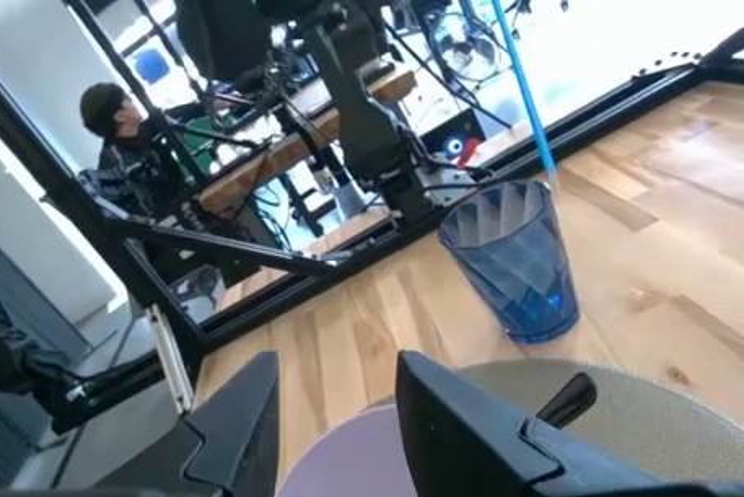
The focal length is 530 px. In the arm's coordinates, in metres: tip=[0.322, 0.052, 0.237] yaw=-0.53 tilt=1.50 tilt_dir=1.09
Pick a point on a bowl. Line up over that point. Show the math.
Bowl: pixel (342, 489)
Spot straight below the gripper: below the picture
Offset right in the picture ≈ -0.107 m
Offset up in the picture ≈ 0.183 m
Picture right, in the arm's axes = (cos(yaw), sin(yaw)) = (cos(-0.53), sin(-0.53)) = (0.863, -0.506)
Picture up, in the arm's axes = (-sin(yaw), cos(yaw)) = (0.506, 0.863)
Move = offset right × picture right + offset up × picture up = -0.107 × (0.863, -0.506) + 0.183 × (0.506, 0.863) = (0.000, 0.212) m
Goal = tip + move = (0.322, 0.052) + (0.000, 0.212) = (0.322, 0.264) m
Length of the move = √(0.000² + 0.212²) = 0.212 m
Lined up to begin with (within 0.02 m)? 0.212 ≥ 0.02, so no
